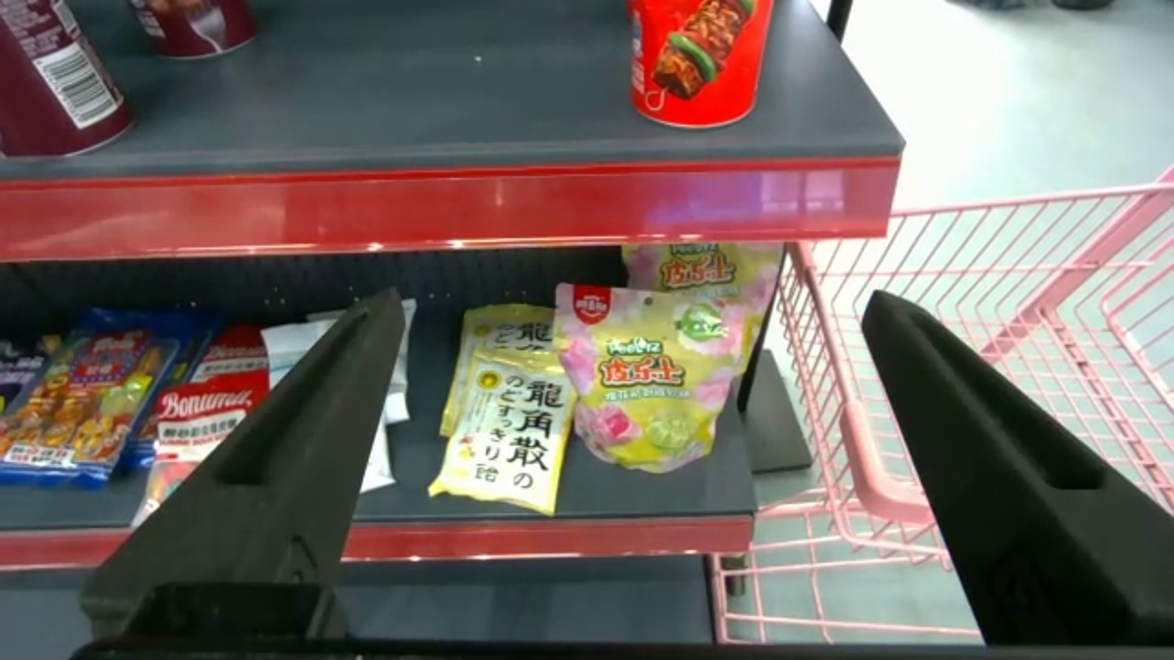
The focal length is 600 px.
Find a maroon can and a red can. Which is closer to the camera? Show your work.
Maroon can: pixel (197, 28), depth: about 37.8 cm
Red can: pixel (699, 37), depth: about 27.4 cm
Compare the depths: 27.4 < 37.8
Closer to the camera: red can
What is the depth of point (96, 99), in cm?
30.3
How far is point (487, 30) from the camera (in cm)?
41.3
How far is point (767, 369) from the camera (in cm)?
129.9
